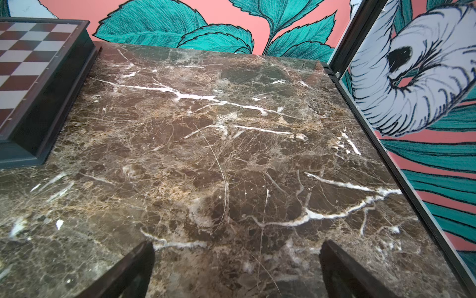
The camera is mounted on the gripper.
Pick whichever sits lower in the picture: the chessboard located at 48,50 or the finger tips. The finger tips.
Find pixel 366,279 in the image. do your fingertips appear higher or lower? Higher.
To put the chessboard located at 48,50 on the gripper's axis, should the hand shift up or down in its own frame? Up.
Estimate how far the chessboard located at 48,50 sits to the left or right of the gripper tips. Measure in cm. Left: 25.0 cm.
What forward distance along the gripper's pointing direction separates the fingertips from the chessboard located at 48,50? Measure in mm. ~189 mm.
